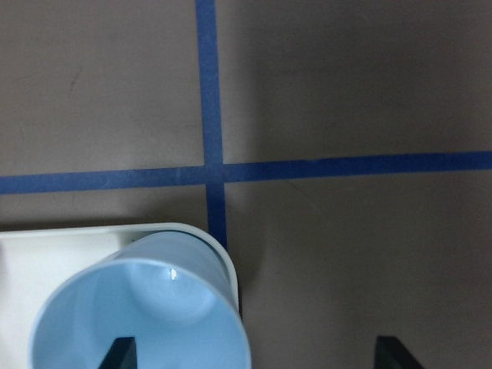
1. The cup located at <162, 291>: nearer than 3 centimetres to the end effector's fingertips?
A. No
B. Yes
A.
